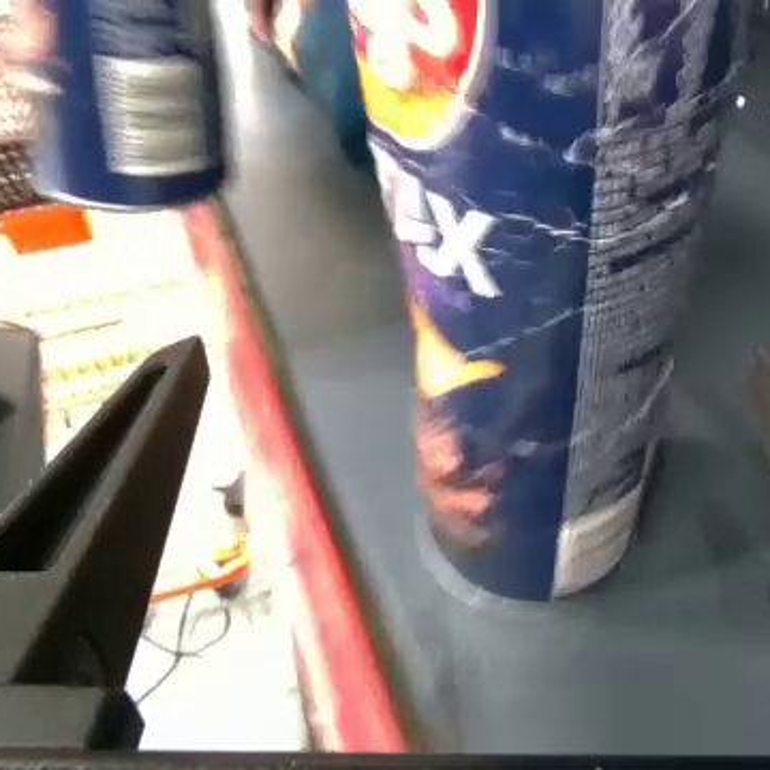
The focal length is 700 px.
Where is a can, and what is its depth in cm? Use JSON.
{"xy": [122, 75], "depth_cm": 20.7}
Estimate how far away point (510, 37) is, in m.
0.106
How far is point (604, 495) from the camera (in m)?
0.179
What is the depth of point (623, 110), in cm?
11.4
